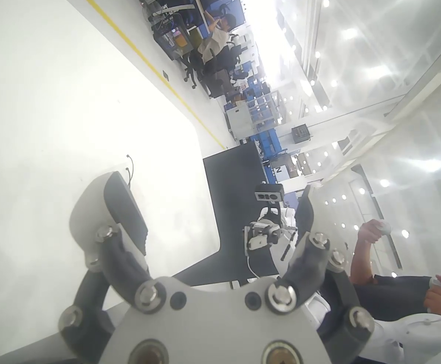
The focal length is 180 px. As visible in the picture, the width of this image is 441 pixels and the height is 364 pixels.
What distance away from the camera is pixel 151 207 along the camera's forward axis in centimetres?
41.1

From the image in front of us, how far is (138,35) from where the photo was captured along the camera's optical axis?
6.463 feet

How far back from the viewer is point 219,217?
1020mm

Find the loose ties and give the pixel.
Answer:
[133,167]

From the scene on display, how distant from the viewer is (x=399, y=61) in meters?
2.746

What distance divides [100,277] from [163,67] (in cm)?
299.0

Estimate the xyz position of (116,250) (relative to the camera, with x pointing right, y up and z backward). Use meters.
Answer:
(-0.042, -0.028, -0.070)

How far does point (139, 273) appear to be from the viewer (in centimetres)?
7.0

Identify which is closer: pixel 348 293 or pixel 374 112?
pixel 348 293

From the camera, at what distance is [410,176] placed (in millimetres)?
3890

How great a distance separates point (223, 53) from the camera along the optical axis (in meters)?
3.679

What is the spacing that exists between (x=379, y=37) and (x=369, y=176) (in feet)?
12.020

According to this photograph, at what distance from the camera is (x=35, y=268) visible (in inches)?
7.30

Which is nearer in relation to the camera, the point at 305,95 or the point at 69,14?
the point at 69,14

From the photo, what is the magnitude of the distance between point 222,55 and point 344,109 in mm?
3669

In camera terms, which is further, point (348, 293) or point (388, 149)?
point (388, 149)

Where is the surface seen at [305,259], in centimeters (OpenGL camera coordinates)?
(3.6, -3.3, -7.5)

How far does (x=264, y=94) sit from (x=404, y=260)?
6075mm
